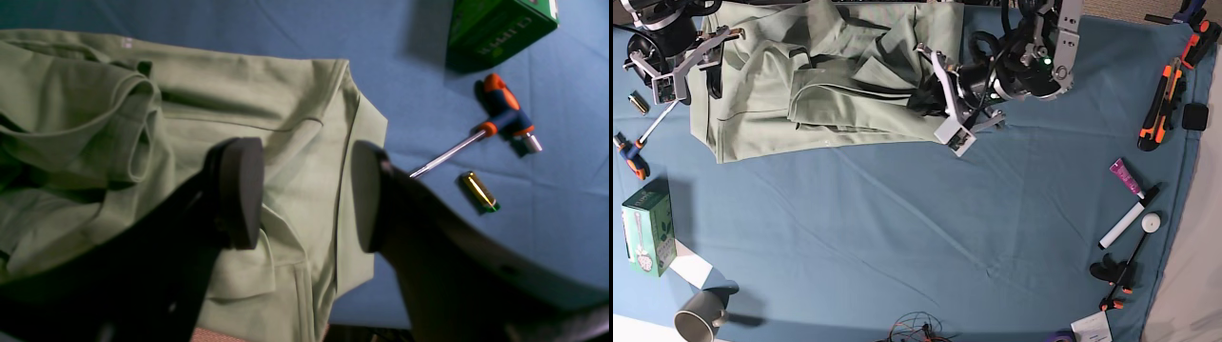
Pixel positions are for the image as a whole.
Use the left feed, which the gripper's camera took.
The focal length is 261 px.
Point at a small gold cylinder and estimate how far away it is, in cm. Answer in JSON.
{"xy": [478, 190], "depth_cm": 27.3}
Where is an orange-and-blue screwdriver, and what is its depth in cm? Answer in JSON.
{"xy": [504, 117], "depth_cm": 29.4}
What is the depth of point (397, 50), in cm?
29.4
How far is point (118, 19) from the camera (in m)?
0.23
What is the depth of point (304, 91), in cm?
25.0
